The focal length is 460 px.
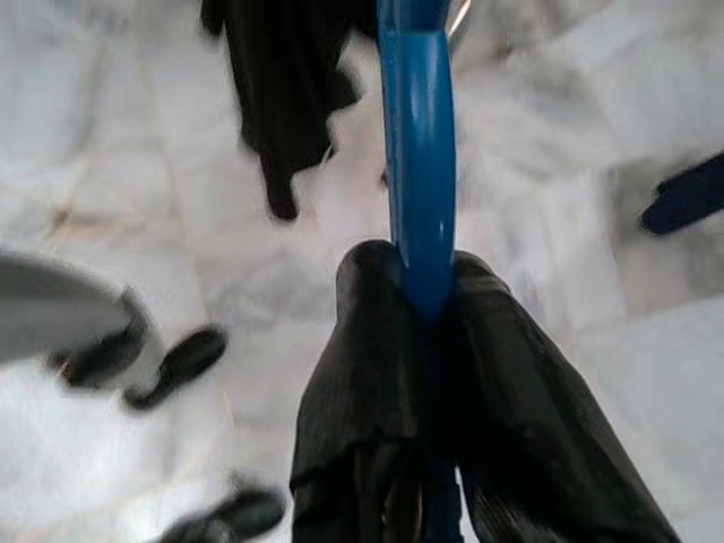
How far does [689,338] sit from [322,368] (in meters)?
1.03

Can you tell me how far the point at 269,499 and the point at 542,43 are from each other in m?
1.05

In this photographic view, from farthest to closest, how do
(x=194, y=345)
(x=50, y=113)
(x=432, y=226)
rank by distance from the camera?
(x=50, y=113)
(x=194, y=345)
(x=432, y=226)

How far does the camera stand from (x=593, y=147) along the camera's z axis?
3.227 ft

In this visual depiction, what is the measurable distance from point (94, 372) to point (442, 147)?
18.97 inches

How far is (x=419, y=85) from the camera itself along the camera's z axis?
0.07m

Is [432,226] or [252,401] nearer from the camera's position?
[432,226]

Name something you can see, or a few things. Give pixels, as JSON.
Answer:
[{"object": "blue hanger", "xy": [417, 170]}]

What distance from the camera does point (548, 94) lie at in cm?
101.5

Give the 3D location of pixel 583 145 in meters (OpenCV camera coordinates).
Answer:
(0.472, -0.259, 0.989)

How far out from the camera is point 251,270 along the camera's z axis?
85.4 centimetres

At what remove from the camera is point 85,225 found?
2.882 ft

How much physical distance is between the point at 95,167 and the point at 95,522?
2.149 feet

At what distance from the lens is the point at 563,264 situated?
904 millimetres

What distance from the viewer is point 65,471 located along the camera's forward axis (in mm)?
768

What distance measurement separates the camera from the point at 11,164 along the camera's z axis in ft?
3.01

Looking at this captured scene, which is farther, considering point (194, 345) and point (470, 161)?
point (470, 161)

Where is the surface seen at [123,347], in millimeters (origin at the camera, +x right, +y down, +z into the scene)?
(-243, 84, 456)
